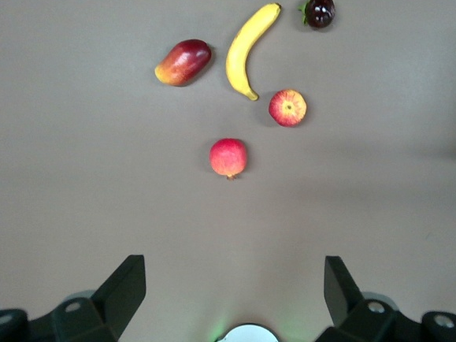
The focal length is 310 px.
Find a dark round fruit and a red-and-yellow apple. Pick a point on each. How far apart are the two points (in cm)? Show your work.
Dark round fruit: at (320, 9), depth ≈ 56.4 cm
Red-and-yellow apple: at (287, 105), depth ≈ 58.8 cm
Gap across the image ≈ 18.7 cm
Depth gap = 58.8 − 56.4 = 2.4 cm
Distance = √(gap across the image² + depth gap²) = √(18.7² + 2.4²) = 18.9 cm
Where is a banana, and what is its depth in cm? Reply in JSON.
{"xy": [264, 18], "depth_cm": 58.6}
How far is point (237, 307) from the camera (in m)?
0.74
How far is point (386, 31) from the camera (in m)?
0.61
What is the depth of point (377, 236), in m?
0.69
